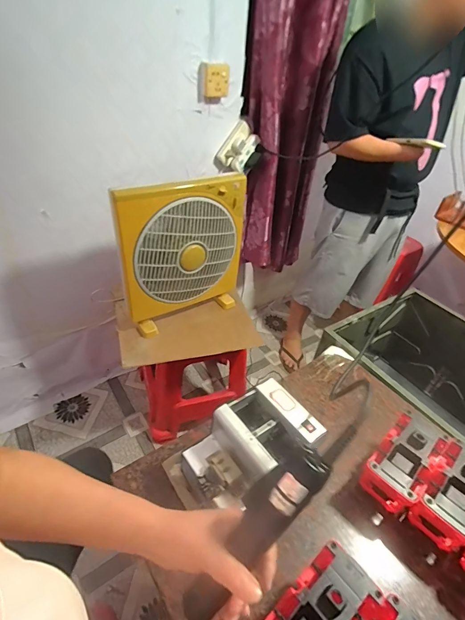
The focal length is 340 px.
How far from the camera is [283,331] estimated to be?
203.3 cm

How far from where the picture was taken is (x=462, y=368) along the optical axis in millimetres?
1098

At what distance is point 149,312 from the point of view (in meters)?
1.040

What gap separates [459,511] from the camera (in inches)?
18.91

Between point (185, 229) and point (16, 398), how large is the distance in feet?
3.362

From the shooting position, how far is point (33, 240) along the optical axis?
3.526ft

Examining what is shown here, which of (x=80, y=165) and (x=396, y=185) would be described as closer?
(x=80, y=165)

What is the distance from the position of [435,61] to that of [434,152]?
10.71 inches

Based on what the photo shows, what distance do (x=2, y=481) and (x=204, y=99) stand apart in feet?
4.063

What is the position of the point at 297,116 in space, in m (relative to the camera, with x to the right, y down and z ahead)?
(0.268, -0.800, 1.389)

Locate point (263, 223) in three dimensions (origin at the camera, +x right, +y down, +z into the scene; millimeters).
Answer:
(136, -374, 1451)

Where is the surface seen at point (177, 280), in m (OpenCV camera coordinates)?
(-0.166, -0.089, 1.005)

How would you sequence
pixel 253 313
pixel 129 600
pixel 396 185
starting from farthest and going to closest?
pixel 253 313
pixel 396 185
pixel 129 600

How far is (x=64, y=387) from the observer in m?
1.451

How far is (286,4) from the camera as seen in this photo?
1.096 meters

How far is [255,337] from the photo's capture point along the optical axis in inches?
42.78

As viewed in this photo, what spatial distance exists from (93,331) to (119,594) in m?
0.877

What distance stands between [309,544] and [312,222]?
5.630 feet

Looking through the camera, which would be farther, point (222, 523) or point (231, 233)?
point (231, 233)

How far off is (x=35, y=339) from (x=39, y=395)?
29.0 centimetres

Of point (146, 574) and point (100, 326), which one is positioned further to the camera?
point (100, 326)

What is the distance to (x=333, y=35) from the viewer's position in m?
1.251

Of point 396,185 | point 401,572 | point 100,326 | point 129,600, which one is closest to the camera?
point 401,572
